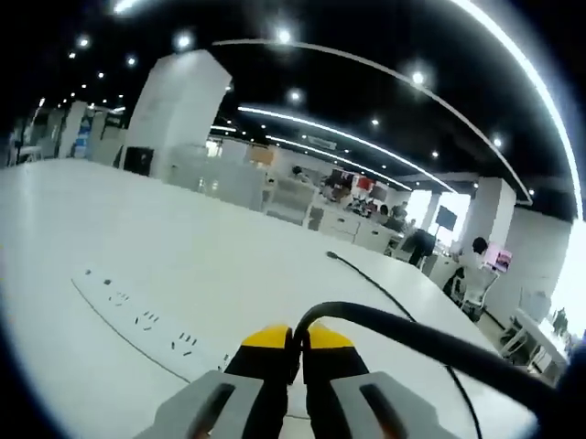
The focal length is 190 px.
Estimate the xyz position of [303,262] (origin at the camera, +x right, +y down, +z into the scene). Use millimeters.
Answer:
(17, 62, 389)

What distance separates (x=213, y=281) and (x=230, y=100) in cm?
443.4

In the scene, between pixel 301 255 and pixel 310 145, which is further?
pixel 310 145

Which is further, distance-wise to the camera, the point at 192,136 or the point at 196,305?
the point at 192,136

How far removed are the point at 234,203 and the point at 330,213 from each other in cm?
123.2

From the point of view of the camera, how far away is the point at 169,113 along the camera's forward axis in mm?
1884

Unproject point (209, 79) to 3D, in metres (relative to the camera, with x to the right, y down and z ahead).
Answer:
(-1.541, -2.751, 2.393)

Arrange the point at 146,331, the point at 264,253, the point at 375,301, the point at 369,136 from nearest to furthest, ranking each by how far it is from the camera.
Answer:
the point at 146,331, the point at 375,301, the point at 264,253, the point at 369,136

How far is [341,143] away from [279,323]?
513.1cm

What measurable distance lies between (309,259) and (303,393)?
12.37 inches

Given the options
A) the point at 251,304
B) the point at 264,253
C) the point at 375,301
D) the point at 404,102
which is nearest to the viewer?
the point at 251,304

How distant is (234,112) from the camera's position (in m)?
3.92

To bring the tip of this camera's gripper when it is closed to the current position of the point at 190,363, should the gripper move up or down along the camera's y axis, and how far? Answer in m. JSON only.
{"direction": "down", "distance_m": 0.056}

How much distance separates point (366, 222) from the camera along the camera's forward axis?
197.0 cm

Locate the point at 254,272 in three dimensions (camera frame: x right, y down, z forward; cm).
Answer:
(-7.1, 6.8, 32.4)

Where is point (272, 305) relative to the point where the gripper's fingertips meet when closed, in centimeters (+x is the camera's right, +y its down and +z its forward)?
(-4.1, 3.7, 10.6)

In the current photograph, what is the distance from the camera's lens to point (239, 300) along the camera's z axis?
0.23 meters

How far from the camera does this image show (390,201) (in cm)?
483.5

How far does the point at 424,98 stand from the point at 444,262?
269.5 centimetres

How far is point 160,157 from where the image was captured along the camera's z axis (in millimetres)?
1984

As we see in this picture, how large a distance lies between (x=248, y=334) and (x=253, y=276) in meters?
0.14

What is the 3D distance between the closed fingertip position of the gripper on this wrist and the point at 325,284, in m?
0.18

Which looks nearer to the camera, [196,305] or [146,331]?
[146,331]

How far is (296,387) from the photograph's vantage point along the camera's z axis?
0.12 meters

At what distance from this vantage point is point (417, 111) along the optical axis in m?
2.64

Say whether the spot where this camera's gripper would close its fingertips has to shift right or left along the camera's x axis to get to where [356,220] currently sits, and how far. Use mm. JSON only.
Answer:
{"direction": "right", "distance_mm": 635}

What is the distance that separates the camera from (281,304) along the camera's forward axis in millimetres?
237
